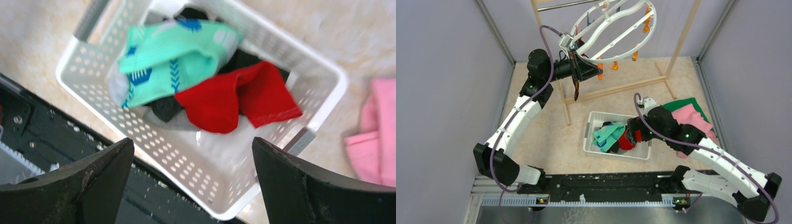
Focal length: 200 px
Straight-line distance, gripper fingertips to the black sock at x=163, y=106 (inches)? No need to be exact.
Answer:
about 6 inches
Straight-line distance, gripper fingertips to the white basket at x=322, y=74 (inches)? No need to be exact.
Answer:
about 7 inches
Straight-line distance, gripper fingertips to the folded pink cloth at x=373, y=130 (inches)? No need to be exact.
Answer:
about 10 inches
Straight-line distance, gripper fingertips to the teal sock at x=173, y=47 (inches)? No need to be exact.
Answer:
about 6 inches
Straight-line distance, gripper fingertips to the creased red sock at x=234, y=98 (inches)? No need to be exact.
Answer:
about 4 inches
